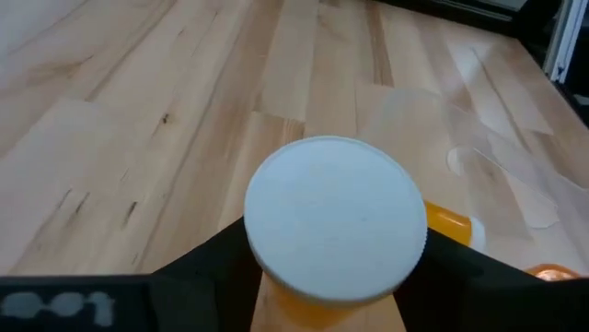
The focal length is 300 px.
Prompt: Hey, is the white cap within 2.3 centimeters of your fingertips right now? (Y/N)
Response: N

